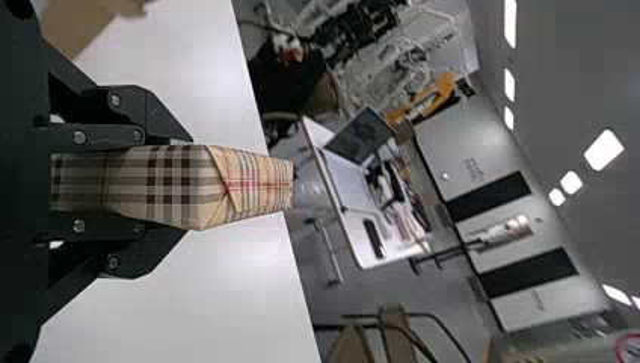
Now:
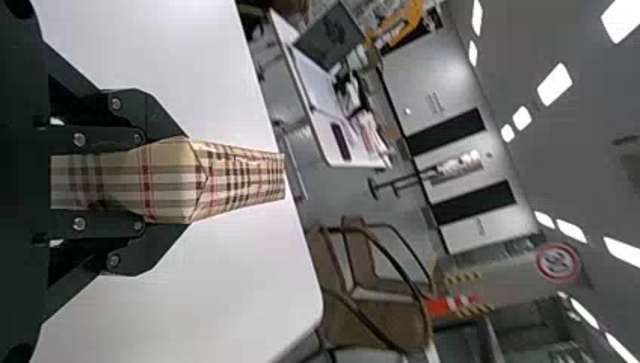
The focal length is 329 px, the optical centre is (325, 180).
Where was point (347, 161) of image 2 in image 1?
[381, 259]
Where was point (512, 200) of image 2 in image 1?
[573, 271]
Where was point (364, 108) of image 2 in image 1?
[397, 199]
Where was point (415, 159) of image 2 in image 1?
[457, 226]
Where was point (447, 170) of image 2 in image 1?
[493, 236]
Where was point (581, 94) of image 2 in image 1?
[637, 160]
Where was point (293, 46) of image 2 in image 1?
[324, 148]
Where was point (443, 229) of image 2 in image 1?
[494, 302]
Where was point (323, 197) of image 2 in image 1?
[360, 276]
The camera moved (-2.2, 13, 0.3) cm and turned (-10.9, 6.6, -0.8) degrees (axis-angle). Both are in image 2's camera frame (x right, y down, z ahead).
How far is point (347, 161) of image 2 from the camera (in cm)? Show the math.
Match in image 1: (381, 259)
Lens distortion: small
Without the rotation = (381, 259) rotated by (10.9, -6.6, 0.8) degrees = (341, 195)
Parallax in y = 195 - 161 = 34 px
Pixels from centre = 195 - 180 = 15 px
Depth = (focal length * move down - pixels from centre * move ahead) / parallax = (329 * 13 - 15 * 0.3) / 34 = (4277 - 4.5) / 34 = 4272.5 / 34 = 125.7 cm
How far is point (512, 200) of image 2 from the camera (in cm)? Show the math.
Match in image 1: (573, 271)
Lens distortion: small
Without the rotation = (573, 271) rotated by (10.9, -6.6, 0.8) degrees = (511, 205)
Parallax in y = 205 - 200 = 5 px, too small to triangulate
Depth by eye ~ 875.7 cm
